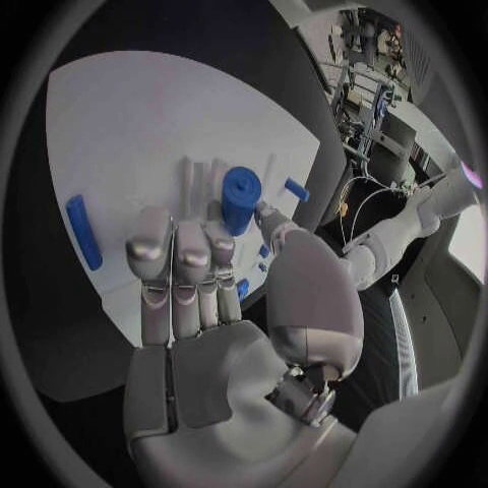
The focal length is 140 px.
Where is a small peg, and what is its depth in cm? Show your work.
Pixel: (296, 188)
Edges: (285, 180), (308, 199)
Size in pixels = √((308 − 285)² + (199 − 180)²) = 30 px
Physical size ≈ 4.6 cm
Distance = focal length × physical size / size in pixels = 140 × 4.6 / 30 = 21.5 cm
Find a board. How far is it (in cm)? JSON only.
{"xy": [133, 123], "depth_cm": 6.4}
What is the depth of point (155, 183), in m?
0.098
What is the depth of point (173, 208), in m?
0.122
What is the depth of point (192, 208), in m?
0.133
